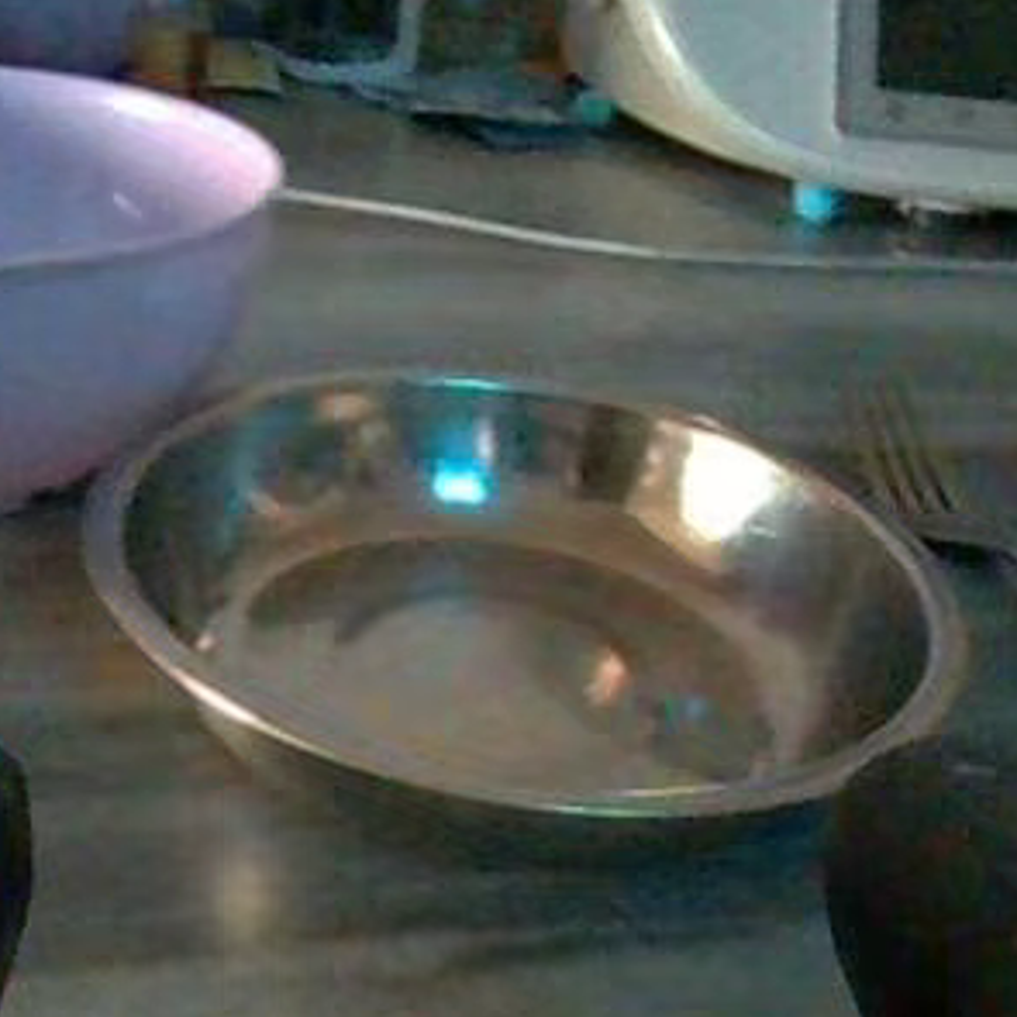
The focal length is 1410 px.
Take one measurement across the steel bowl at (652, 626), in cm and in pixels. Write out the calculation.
Physical span ~ 13.3 cm
Edge pixels: (85, 557), (964, 664)
Span in the image = sqrt((964 - 85)**2 + (664 - 557)**2) = 885 px
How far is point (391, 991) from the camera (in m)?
0.189
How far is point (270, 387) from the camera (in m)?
0.264
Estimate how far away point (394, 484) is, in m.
0.272
